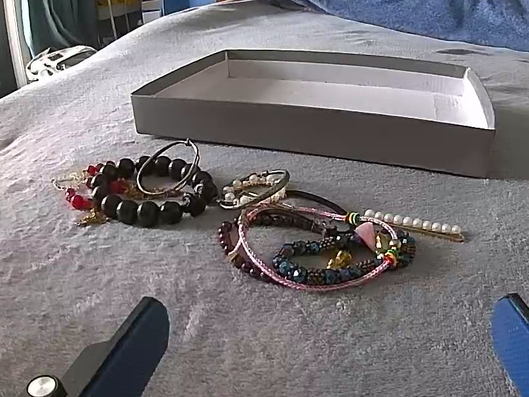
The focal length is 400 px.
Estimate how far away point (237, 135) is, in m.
0.298
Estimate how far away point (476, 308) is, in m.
0.168
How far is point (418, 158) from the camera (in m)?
0.274
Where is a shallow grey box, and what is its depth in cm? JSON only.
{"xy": [307, 90], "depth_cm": 42.6}
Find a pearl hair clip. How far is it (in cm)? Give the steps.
Location: (453, 232)
Opposite edges: (364, 214), (464, 235)
Span in the image = sqrt((464 - 364)^2 + (235 - 214)^2) = 102 px
Actual span: about 5.8 cm
Depth = focal length * actual span / span in the image = 400 * 5.8 / 102 = 22.7 cm
